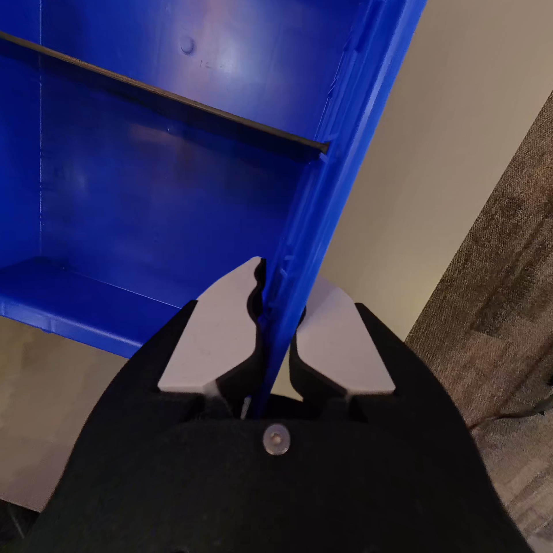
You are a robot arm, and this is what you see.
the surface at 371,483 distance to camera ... 4.4 centimetres
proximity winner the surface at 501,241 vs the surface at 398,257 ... The surface at 398,257
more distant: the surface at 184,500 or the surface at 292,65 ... The surface at 292,65
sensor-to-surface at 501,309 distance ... 92.3 centimetres
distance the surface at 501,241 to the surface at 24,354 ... 125.8 centimetres
